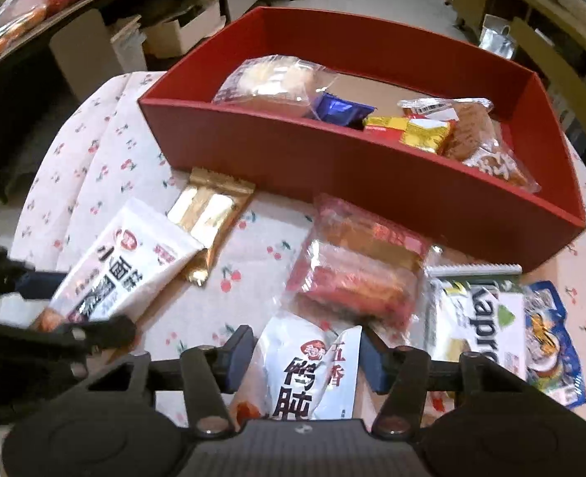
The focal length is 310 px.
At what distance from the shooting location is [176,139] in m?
0.193

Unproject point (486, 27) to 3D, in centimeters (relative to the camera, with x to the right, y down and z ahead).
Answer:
(58.6, -67.4, 64.9)

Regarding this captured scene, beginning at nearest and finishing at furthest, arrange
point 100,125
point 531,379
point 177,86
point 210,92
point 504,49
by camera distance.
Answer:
1. point 531,379
2. point 177,86
3. point 210,92
4. point 100,125
5. point 504,49

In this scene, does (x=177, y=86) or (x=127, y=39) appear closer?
(x=177, y=86)

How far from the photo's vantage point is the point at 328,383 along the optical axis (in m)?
0.120

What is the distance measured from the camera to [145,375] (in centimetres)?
7.0

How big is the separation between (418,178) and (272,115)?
8.1 cm

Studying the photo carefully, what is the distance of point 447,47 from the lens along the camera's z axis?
0.219 metres

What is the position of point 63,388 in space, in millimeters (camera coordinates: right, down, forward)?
(-85, 52, 79)

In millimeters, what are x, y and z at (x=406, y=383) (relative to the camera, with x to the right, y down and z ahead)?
(30, 38, 70)

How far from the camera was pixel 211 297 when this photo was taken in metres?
0.176

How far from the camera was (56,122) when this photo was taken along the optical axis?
38.8cm

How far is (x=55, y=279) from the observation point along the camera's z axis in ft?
0.504

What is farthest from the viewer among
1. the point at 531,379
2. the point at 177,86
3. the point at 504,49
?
the point at 504,49

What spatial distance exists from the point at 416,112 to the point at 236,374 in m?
0.240

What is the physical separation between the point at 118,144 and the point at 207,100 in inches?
4.00

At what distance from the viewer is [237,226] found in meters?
0.199

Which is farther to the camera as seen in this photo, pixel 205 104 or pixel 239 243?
pixel 239 243

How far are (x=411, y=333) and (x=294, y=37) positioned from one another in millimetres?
295

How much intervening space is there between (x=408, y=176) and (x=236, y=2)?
3.443 ft

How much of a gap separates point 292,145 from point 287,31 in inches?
7.79

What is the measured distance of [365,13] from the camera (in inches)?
44.22

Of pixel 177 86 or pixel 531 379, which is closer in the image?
pixel 531 379
